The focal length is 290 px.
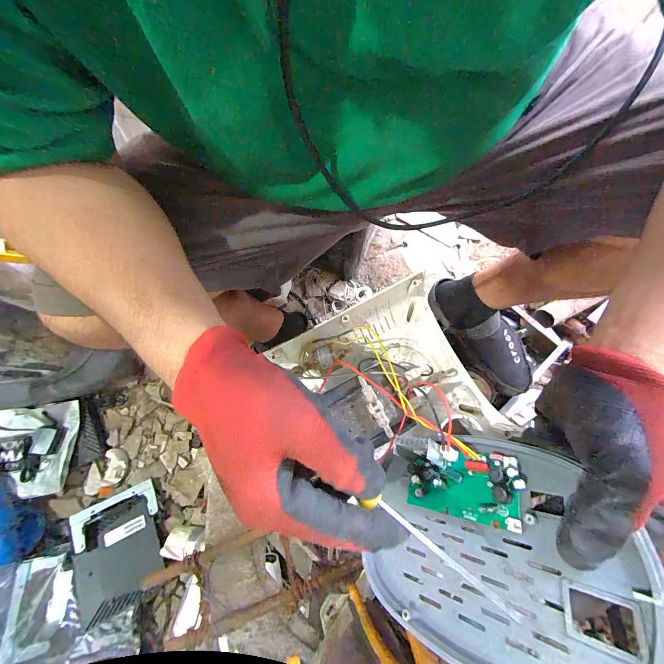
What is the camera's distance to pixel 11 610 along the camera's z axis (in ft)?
1.815

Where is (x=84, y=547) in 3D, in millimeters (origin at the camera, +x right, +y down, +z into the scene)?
(-516, 450, 602)

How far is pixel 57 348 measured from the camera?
0.771 m

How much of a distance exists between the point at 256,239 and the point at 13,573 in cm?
84.3

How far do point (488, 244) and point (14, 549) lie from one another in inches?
51.00

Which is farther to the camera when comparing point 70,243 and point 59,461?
point 59,461

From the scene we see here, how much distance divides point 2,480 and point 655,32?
120.9 centimetres

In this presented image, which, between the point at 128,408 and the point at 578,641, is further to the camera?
the point at 128,408

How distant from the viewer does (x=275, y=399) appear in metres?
0.159

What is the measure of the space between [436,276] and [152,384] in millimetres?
798

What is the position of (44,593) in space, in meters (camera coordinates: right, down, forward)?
(-0.567, 0.515, 0.569)

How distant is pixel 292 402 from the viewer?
0.158 meters

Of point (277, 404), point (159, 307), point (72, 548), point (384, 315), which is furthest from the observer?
point (72, 548)

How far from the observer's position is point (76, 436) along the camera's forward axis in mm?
678

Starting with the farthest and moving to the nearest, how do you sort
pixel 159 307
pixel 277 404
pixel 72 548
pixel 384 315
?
1. pixel 72 548
2. pixel 384 315
3. pixel 159 307
4. pixel 277 404

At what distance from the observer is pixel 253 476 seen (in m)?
0.154

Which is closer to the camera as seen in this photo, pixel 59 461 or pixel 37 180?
pixel 37 180

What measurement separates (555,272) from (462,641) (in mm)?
414

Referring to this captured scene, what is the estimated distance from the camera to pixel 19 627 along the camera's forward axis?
54.3 cm

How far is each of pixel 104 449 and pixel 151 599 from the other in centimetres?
34.6

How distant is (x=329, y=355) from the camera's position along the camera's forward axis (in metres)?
0.328

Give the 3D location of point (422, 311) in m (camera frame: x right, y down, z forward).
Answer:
(0.120, -0.027, 0.382)

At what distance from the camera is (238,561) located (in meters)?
0.348
